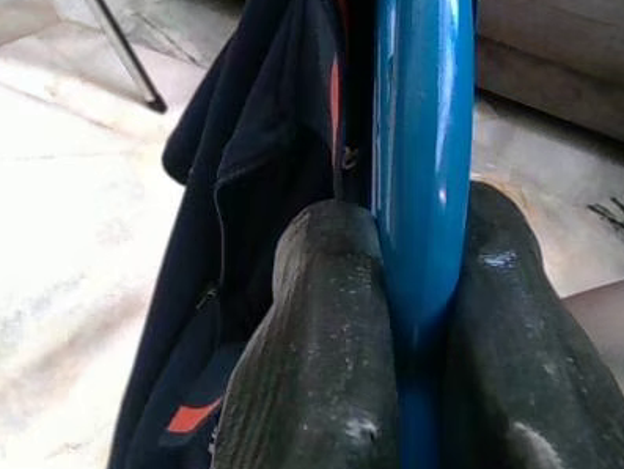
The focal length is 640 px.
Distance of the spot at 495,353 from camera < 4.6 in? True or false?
true
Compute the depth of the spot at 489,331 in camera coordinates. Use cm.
approx. 6.4 cm
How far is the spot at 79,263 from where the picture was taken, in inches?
approx. 39.8 in
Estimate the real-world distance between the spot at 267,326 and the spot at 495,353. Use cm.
approx. 2.4 cm
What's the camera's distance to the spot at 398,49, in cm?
approx. 7.1 cm
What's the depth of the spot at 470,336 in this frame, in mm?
approx. 66 mm
